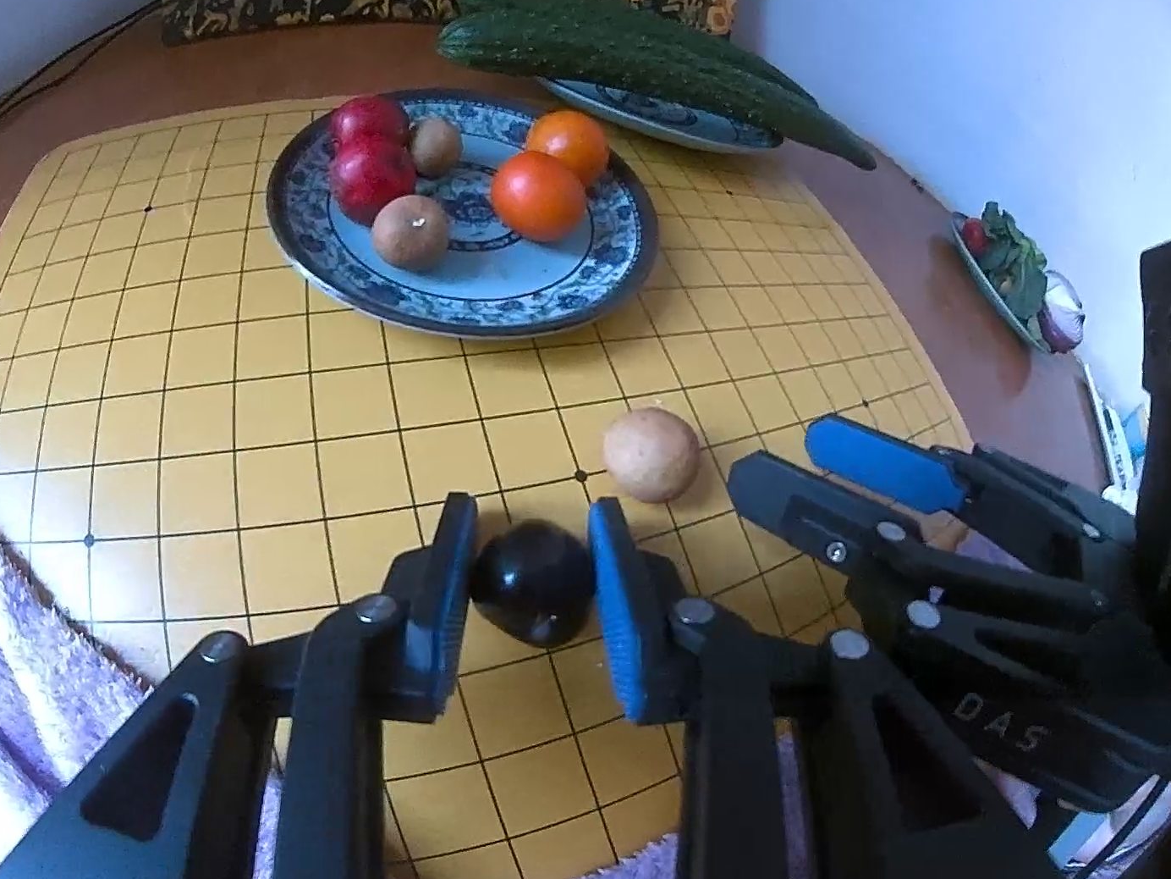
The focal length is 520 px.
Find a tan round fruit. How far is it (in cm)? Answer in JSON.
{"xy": [651, 455], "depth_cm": 13.0}
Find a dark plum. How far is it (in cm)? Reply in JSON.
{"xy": [535, 593], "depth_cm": 9.9}
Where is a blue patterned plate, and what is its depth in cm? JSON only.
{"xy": [618, 273], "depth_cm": 18.0}
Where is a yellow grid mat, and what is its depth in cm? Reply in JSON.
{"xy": [210, 391], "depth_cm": 13.1}
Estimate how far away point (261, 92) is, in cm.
22.8
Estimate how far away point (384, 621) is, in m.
0.074
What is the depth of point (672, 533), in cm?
14.1
